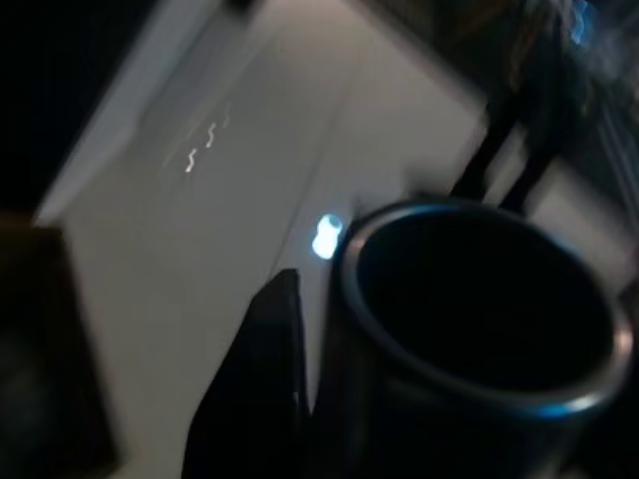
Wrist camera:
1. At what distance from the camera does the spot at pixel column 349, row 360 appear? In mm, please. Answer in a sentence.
The spot at pixel column 349, row 360 has a depth from the camera of 75 mm.
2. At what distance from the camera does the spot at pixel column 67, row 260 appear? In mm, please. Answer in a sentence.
The spot at pixel column 67, row 260 has a depth from the camera of 664 mm.
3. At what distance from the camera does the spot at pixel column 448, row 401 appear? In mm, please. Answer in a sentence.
The spot at pixel column 448, row 401 has a depth from the camera of 71 mm.
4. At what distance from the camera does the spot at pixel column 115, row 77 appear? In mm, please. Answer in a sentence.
The spot at pixel column 115, row 77 has a depth from the camera of 575 mm.
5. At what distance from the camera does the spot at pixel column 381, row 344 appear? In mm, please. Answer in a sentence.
The spot at pixel column 381, row 344 has a depth from the camera of 72 mm.
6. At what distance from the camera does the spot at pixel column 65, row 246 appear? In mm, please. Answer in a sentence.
The spot at pixel column 65, row 246 has a depth from the camera of 667 mm.
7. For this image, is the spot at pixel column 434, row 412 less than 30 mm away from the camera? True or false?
False
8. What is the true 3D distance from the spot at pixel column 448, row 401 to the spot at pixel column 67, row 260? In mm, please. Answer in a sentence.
distance from the spot at pixel column 448, row 401 to the spot at pixel column 67, row 260 is roughly 658 mm
